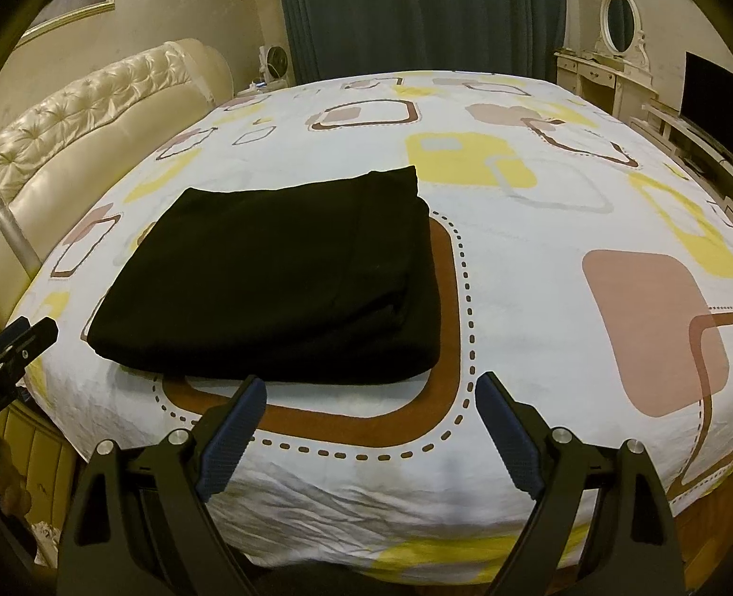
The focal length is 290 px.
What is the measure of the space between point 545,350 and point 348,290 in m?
0.140

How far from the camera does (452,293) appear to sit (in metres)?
0.215

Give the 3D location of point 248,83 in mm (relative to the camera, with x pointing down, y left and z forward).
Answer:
(-1718, 962, 1731)

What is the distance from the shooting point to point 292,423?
0.164 metres

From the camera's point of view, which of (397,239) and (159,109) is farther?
(159,109)

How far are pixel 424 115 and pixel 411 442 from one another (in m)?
0.615

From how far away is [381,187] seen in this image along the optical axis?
0.728 feet

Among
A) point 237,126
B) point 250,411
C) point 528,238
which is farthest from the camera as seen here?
point 237,126

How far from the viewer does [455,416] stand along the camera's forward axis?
0.154 metres

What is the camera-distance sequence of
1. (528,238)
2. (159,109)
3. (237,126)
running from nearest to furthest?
1. (528,238)
2. (237,126)
3. (159,109)

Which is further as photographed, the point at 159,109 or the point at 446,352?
the point at 159,109

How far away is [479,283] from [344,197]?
0.418 ft

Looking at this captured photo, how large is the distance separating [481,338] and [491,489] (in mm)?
100

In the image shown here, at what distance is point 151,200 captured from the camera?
48.2cm

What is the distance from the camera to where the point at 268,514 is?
0.144 m

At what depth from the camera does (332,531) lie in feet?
0.459

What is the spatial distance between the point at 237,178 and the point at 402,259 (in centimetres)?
40.2

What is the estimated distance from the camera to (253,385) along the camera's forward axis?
0.102 m

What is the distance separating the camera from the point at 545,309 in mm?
192

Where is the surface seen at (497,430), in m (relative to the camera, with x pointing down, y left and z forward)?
(0.048, -0.047, 0.090)

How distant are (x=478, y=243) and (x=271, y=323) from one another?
0.190 m

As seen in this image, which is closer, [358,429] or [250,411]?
[250,411]

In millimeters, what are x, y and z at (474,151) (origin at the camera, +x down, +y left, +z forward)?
(-220, -161, 377)
